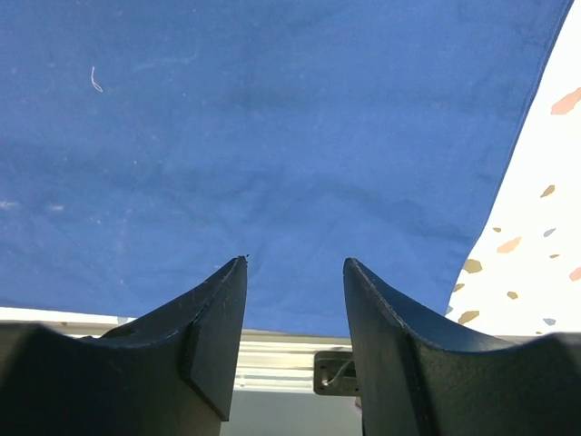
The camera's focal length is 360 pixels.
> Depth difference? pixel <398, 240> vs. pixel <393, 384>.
Something like 21.9 cm.
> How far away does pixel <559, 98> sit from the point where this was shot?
Estimated at 23.1 cm.
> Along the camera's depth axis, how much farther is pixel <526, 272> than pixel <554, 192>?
Pixel <526, 272> is 4.5 cm farther back.
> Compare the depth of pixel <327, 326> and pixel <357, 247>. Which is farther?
I think pixel <327, 326>.
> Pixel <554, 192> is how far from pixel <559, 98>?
Around 7.4 cm, point to point.
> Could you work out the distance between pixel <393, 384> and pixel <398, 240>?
That's roughly 22.9 cm.
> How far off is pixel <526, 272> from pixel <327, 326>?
Looks like 18.9 cm.
